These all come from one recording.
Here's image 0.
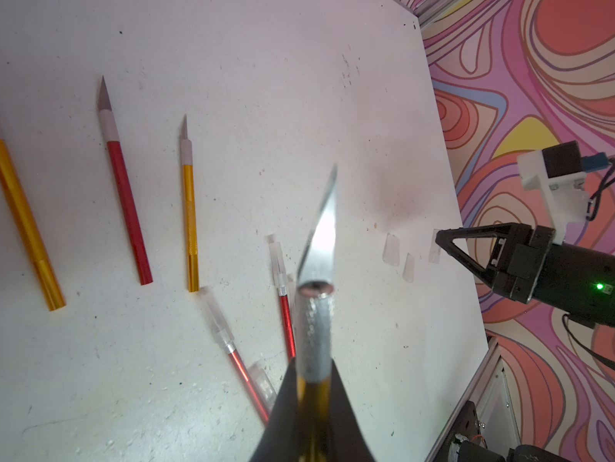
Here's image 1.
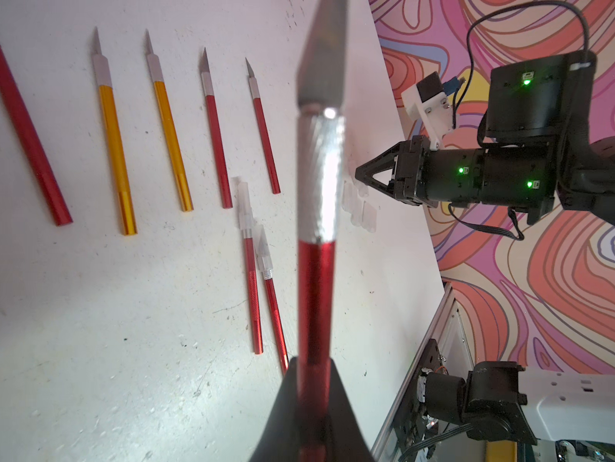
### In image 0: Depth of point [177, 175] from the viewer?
20.3 cm

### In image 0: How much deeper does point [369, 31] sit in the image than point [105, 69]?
23.9 cm

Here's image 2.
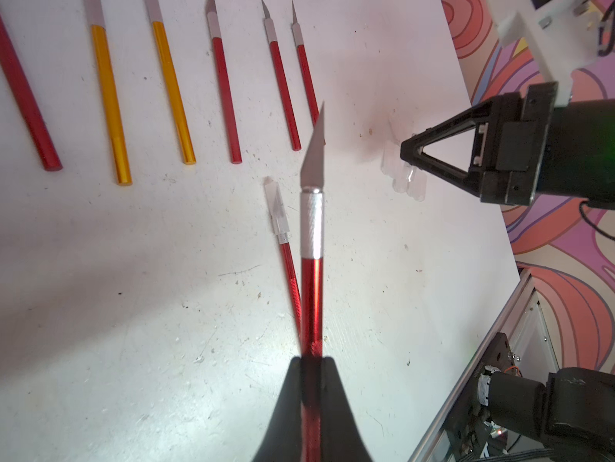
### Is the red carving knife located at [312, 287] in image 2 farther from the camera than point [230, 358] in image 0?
No

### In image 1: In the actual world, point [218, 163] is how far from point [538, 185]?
30.2 cm

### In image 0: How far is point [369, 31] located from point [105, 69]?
39.7 cm

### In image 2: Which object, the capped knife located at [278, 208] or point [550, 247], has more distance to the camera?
Point [550, 247]

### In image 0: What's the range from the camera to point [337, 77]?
35.0 cm

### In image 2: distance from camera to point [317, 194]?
8.8 cm

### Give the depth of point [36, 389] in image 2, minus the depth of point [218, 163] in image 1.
-9.4 cm

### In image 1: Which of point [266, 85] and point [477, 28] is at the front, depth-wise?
Point [266, 85]

